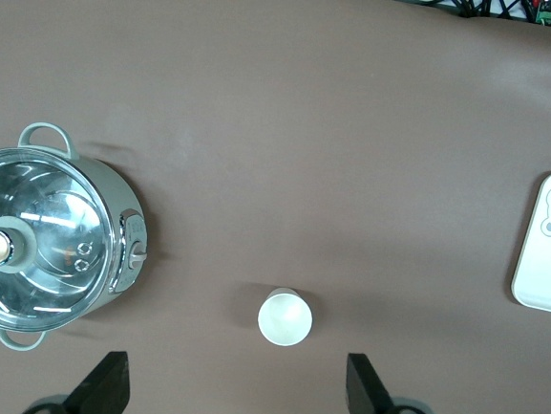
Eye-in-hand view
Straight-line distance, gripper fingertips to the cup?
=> 14.7 in.
